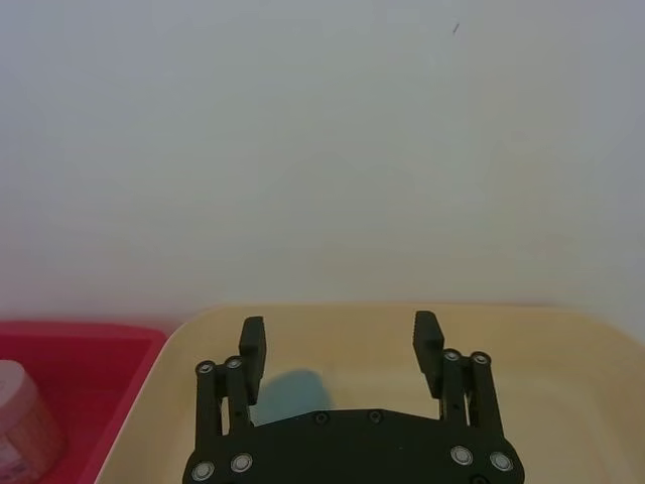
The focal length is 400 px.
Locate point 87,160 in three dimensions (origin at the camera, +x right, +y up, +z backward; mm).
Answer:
(-158, 54, -263)

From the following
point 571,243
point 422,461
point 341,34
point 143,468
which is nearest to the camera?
point 422,461

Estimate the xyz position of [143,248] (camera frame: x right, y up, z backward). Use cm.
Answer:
(-13.9, -0.5, -30.4)

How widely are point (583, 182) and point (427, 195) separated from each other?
9.8cm

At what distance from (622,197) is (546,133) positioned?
0.244 feet

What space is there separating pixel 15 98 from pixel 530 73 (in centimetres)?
30.3

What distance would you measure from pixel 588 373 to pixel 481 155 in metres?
0.213

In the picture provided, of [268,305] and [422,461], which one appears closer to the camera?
[422,461]

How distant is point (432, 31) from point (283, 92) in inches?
3.43

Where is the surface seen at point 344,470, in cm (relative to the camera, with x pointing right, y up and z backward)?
(0.5, -5.6, -9.7)

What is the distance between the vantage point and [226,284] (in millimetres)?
320

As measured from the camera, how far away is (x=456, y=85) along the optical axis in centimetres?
21.9

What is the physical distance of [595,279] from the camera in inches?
11.53

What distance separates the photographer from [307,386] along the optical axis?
1.138 feet

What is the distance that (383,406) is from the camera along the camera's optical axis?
1.098 ft

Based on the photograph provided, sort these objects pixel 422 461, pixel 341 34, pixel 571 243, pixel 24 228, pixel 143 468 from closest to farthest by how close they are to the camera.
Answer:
pixel 422 461 < pixel 341 34 < pixel 143 468 < pixel 571 243 < pixel 24 228

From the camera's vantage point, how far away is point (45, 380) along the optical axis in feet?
1.094

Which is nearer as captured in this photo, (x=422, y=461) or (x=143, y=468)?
(x=422, y=461)

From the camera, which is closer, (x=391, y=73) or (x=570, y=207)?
(x=391, y=73)

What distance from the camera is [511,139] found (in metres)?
0.235

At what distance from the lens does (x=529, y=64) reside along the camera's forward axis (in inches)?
8.33

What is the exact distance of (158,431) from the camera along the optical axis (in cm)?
27.6

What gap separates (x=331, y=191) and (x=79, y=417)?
0.278m
